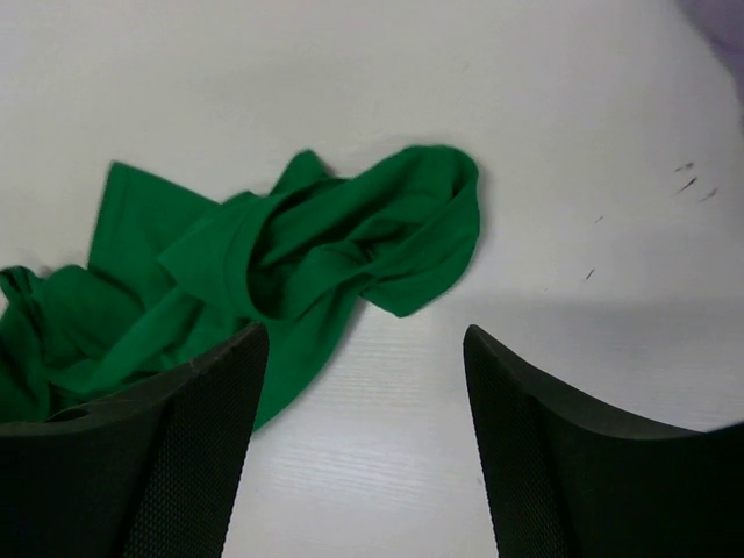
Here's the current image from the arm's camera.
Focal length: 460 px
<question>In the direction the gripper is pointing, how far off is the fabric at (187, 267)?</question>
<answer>12 cm</answer>
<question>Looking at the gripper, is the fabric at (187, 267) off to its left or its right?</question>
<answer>left</answer>
